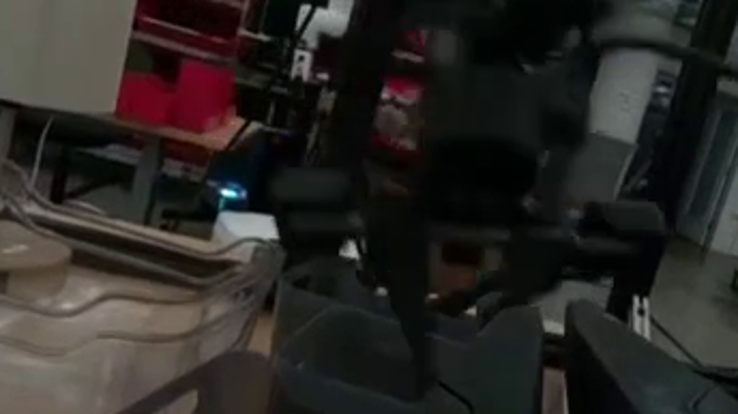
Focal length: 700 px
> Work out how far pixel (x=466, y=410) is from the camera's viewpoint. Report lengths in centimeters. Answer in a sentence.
The distance from the camera to pixel (x=466, y=410) is 6.9 cm.
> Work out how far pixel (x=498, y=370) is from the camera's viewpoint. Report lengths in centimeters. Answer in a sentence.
The distance from the camera to pixel (x=498, y=370) is 7.8 cm.
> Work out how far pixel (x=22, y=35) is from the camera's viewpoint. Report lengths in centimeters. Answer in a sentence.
The distance from the camera to pixel (x=22, y=35) is 58.5 cm.
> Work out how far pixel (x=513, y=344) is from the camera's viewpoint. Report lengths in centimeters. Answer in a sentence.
The distance from the camera to pixel (x=513, y=344) is 8.7 cm.
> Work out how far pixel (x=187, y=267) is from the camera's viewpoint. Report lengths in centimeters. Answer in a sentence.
The distance from the camera to pixel (x=187, y=267) is 79.4 cm.
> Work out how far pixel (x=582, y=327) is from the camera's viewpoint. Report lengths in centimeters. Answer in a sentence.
The distance from the camera to pixel (x=582, y=327) is 9.3 cm.
